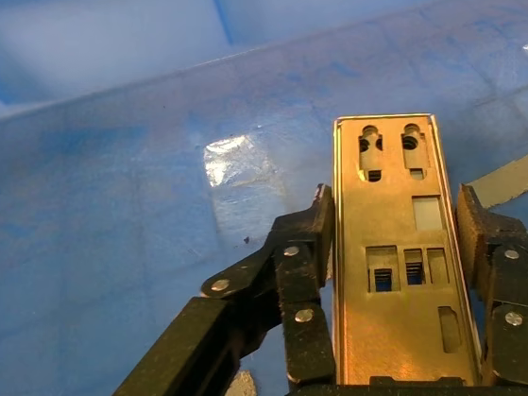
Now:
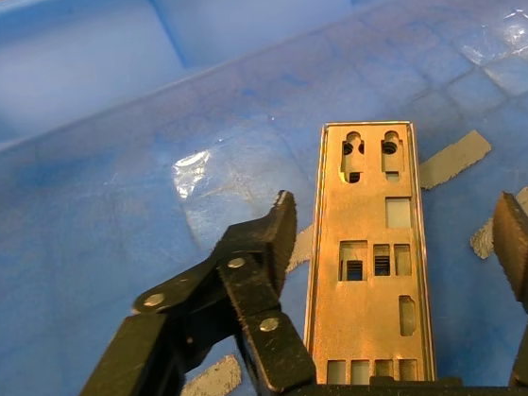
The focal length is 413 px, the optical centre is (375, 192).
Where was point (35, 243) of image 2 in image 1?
[51, 215]
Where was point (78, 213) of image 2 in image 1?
[100, 188]
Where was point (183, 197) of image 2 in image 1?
[213, 184]
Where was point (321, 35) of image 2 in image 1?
[378, 25]
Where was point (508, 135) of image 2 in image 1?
out of view
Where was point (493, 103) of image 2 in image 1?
out of view
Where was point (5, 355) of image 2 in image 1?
[3, 336]
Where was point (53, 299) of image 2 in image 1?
[61, 279]
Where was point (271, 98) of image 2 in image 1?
[318, 87]
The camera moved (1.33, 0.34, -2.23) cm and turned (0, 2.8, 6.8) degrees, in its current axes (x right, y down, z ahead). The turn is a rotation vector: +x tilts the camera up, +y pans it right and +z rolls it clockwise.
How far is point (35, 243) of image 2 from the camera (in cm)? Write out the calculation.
Match in image 1: (51, 215)
Lens distortion: small
Corrected for the turn = (51, 215) rotated by (0, -2.8, -6.8) degrees = (22, 257)
Parallax in y = 257 - 243 = 14 px
Pixels from centre = 257 - 192 = 65 px
Depth = (focal length * move down - pixels from centre * move ahead) / parallax = (413 * 0.34 - 65 * (-2.23)) / 14 = (140.42 - (-144.95)) / 14 = 285.37 / 14 = 20.4 cm
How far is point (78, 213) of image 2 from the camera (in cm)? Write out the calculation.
Match in image 1: (100, 188)
Lens distortion: small
Corrected for the turn = (100, 188) rotated by (0, -2.8, -6.8) degrees = (71, 223)
Parallax in y = 223 - 213 = 10 px
Pixels from centre = 223 - 192 = 31 px
Depth = (focal length * move down - pixels from centre * move ahead) / parallax = (413 * 0.34 - 31 * (-2.23)) / 10 = (140.42 - (-69.13)) / 10 = 209.55 / 10 = 21.0 cm
